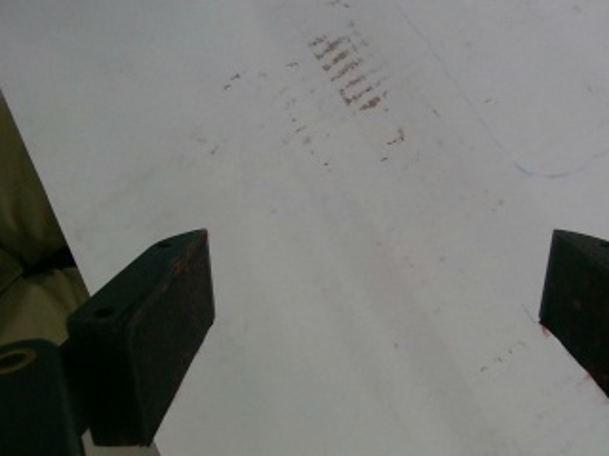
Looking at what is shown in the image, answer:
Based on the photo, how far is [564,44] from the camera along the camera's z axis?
31.6 cm

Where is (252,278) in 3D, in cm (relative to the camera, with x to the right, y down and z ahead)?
(-3.7, 3.7, 30.6)

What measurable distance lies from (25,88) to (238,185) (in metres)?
0.201

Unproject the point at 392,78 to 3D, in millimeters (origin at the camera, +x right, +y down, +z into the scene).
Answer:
(71, -120, 326)

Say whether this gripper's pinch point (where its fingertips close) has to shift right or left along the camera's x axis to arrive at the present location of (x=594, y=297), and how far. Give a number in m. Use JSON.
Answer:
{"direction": "right", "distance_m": 0.040}

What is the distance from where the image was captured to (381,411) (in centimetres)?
27.6

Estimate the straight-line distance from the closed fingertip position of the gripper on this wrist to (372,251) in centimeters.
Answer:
19.1

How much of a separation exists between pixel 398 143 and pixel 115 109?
23.0 centimetres

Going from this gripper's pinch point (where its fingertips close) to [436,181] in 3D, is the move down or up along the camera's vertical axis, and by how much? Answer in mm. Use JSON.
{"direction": "up", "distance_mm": 42}

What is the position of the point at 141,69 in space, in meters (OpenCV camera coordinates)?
(-0.134, -0.132, 0.353)

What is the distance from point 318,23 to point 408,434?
0.322m

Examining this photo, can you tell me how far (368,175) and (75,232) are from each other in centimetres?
22.6

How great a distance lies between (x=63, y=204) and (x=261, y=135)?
0.528ft

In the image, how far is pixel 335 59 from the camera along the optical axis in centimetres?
33.5

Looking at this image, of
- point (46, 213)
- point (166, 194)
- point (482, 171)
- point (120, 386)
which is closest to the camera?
point (120, 386)

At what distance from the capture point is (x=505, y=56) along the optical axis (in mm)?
320

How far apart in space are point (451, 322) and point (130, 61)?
32.9 centimetres

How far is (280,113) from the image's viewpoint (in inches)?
13.00

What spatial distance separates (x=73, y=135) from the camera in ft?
1.135

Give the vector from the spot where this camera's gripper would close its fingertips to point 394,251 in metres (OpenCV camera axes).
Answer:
(0.048, 0.011, 0.186)

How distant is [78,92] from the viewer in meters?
0.354

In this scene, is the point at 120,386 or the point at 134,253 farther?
the point at 134,253

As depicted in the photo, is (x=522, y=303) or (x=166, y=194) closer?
(x=522, y=303)

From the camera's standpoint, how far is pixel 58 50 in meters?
0.365

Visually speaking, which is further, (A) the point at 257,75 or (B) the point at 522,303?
(A) the point at 257,75

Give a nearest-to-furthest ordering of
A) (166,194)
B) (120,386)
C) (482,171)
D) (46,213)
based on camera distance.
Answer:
1. (120,386)
2. (482,171)
3. (166,194)
4. (46,213)

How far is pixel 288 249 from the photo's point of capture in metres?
0.307
